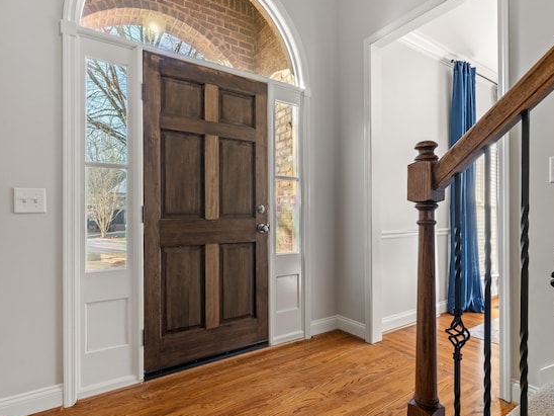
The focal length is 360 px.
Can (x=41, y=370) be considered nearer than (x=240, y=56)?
Yes

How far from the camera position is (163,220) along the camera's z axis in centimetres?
230

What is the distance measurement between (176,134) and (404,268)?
229 centimetres

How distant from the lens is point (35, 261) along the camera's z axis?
1902 mm

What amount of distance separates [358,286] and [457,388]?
1889 millimetres

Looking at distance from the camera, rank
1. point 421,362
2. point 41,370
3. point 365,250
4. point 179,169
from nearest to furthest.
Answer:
1. point 421,362
2. point 41,370
3. point 179,169
4. point 365,250

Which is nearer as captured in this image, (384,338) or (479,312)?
(384,338)

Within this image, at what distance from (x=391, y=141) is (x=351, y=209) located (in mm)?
766

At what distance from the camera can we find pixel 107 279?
2.12 meters

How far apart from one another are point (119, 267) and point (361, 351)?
1779mm

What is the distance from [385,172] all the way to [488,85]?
2.14 m

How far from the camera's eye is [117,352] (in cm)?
214

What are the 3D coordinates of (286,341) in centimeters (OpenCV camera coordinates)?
(8, 105, 284)

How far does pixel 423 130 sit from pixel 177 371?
299 cm

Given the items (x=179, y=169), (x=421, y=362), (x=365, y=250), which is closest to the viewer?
(x=421, y=362)

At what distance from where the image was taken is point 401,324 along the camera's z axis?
324 centimetres

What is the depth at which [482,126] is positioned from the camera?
95 cm

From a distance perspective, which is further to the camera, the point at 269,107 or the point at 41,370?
the point at 269,107

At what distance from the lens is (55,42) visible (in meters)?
1.96

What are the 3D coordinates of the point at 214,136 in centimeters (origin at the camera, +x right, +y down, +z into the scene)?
(-43, -50, 252)

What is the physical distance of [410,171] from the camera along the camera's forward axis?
45.4 inches

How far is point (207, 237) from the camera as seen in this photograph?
8.18ft

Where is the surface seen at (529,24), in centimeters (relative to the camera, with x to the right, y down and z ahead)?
(132, -95, 189)
